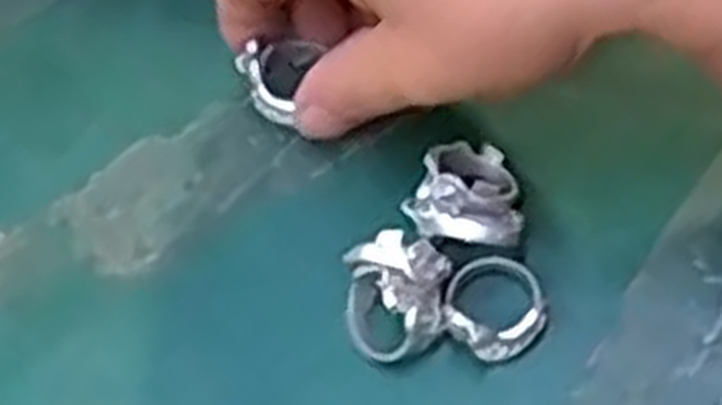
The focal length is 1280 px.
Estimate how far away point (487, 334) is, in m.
0.311
